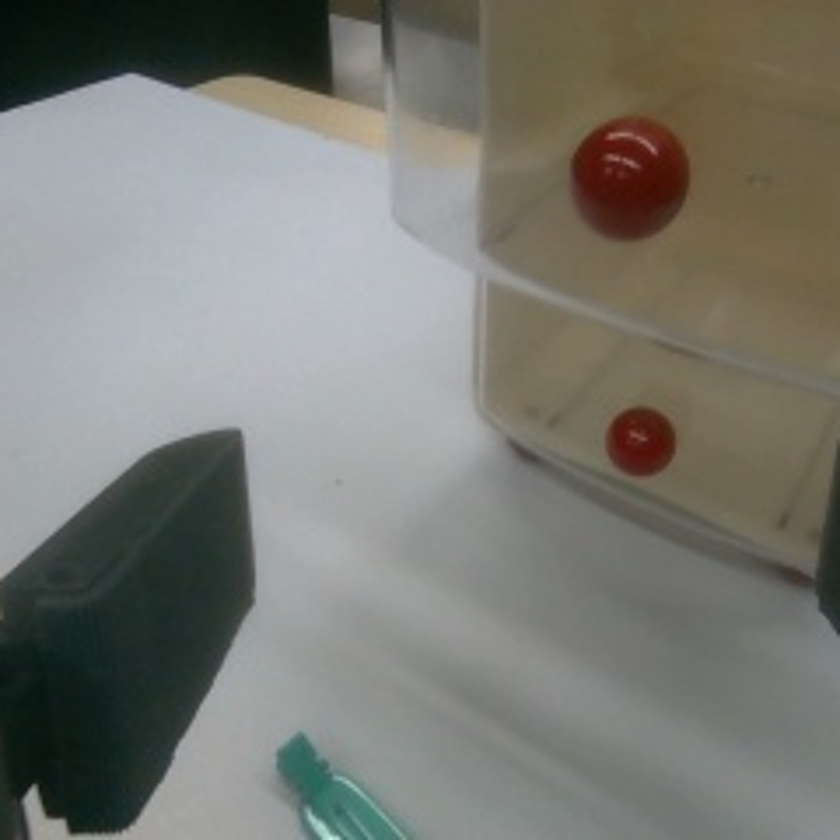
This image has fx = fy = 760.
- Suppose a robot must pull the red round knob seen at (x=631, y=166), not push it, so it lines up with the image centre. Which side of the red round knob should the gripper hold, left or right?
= left
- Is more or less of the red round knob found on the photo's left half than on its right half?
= less
